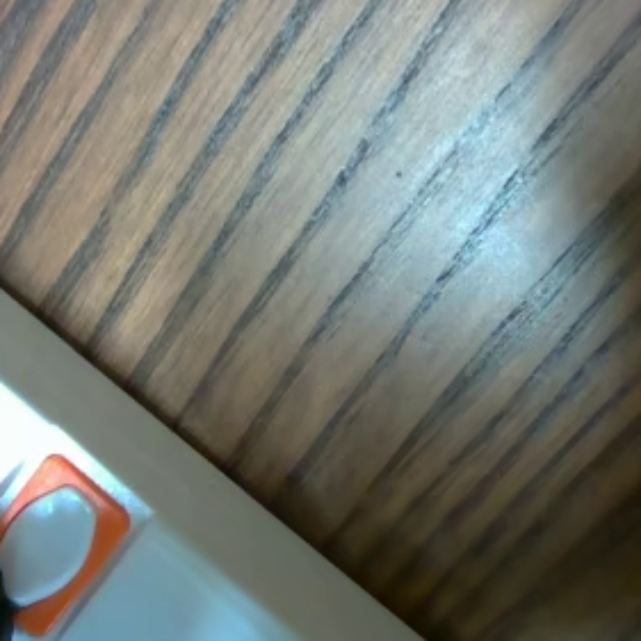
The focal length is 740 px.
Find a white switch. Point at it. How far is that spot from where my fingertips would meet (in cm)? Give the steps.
Where the fingertips would meet: pixel (381, 590), depth ≈ 9.5 cm
White switch: pixel (42, 553), depth ≈ 10.2 cm
Forward = object depth − fingertip depth = 10.2 − 9.5 = 0.7 cm
Right of the fingertips ≈ -4.7 cm
Down from the fingertips ≈ -0.2 cm
Straight-line distance = √(forward² + right² + down²) = √(0.7² + (-4.7)² + (-0.2)²) = 4.8 cm
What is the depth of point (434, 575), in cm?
11.1
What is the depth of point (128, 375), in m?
0.120
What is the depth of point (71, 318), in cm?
12.1
